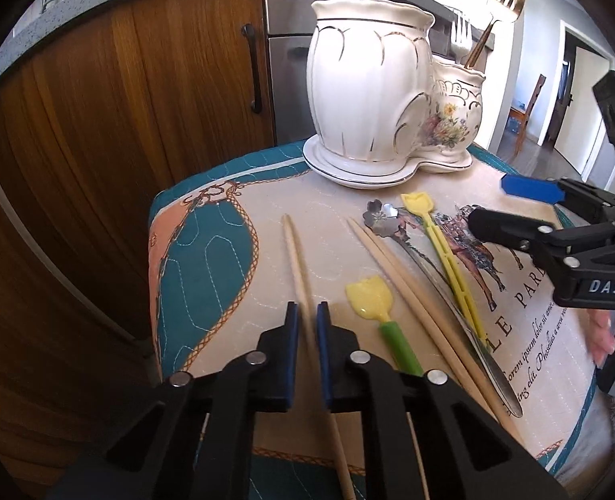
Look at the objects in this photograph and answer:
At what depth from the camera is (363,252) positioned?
15.6cm

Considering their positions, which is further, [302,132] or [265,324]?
[302,132]

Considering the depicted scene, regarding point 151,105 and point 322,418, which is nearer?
point 322,418

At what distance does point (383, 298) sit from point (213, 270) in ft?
0.336

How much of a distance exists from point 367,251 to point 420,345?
0.069 metres

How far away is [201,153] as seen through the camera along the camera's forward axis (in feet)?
1.121

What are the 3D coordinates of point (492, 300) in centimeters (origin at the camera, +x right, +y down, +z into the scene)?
(12.3, 3.3, 12.7)

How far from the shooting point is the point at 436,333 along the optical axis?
0.115 metres

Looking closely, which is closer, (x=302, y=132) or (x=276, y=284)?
(x=276, y=284)

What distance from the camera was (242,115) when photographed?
34.1 cm

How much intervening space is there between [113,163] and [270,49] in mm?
289

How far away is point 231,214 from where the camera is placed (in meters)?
0.174

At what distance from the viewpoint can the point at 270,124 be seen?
0.380 m

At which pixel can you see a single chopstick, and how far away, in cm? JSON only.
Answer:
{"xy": [297, 257], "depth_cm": 15.3}

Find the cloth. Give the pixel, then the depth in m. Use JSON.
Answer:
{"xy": [197, 269], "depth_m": 0.144}

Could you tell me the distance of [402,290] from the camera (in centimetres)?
13.6

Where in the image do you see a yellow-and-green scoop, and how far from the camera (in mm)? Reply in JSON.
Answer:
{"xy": [373, 305], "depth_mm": 129}

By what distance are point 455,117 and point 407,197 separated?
0.083 meters

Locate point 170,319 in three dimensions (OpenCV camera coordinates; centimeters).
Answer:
(-7.9, 4.0, 12.3)

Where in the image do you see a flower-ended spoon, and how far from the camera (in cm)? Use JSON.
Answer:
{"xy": [383, 217], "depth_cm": 16.5}

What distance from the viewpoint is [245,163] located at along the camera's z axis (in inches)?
8.70
